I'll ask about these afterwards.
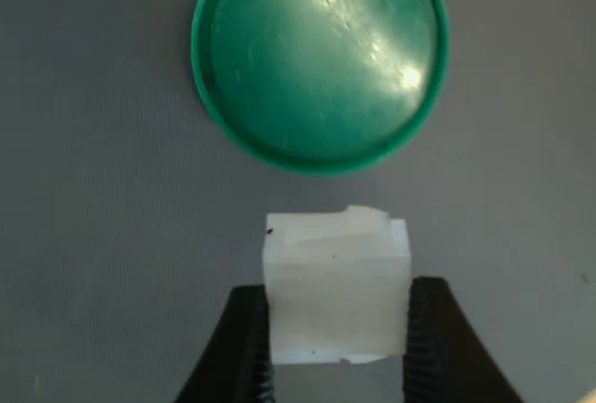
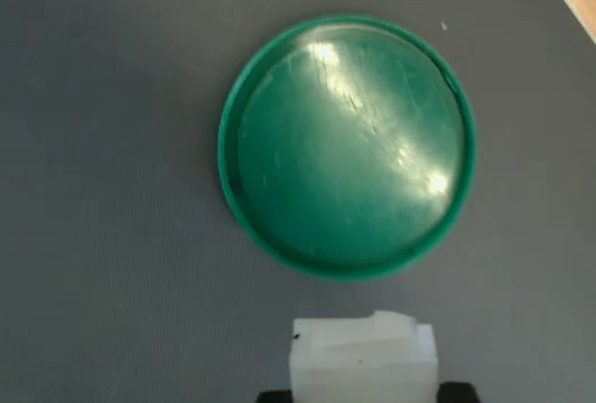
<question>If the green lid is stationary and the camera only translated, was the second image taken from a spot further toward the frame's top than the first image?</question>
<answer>Yes.</answer>
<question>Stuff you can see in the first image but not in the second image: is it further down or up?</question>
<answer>Down.</answer>
